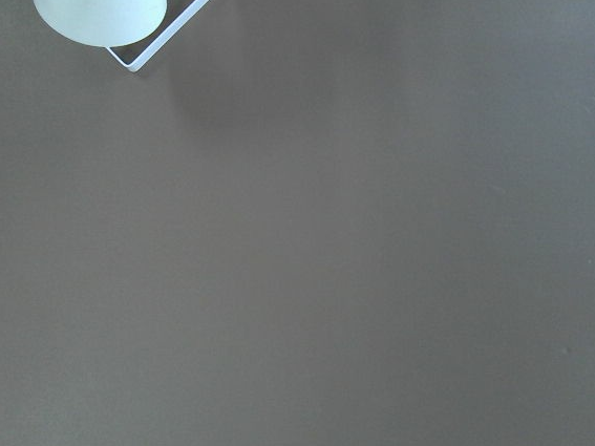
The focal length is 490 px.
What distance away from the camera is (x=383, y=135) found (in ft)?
1.24

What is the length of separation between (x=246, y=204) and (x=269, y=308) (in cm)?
8.2

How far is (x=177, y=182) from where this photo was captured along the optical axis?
0.37m

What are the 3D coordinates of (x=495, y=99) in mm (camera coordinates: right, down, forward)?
(152, -95, 379)

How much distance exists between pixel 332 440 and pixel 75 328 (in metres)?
0.22

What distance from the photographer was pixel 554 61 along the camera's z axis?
37.9 centimetres

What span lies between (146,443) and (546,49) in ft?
1.42

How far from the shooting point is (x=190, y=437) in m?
0.38

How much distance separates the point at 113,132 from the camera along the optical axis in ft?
1.22

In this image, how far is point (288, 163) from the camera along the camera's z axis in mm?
375

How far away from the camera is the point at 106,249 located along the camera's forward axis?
14.71 inches

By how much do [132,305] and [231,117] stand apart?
0.17m

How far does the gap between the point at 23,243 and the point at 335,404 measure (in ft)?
0.89

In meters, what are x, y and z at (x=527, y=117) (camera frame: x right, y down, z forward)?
(0.177, -0.082, 0.380)

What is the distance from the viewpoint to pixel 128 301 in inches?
14.78

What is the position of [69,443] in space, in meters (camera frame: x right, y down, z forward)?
(-0.177, 0.172, 0.377)

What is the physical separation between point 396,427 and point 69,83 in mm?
367

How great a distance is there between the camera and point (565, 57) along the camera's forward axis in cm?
37.9
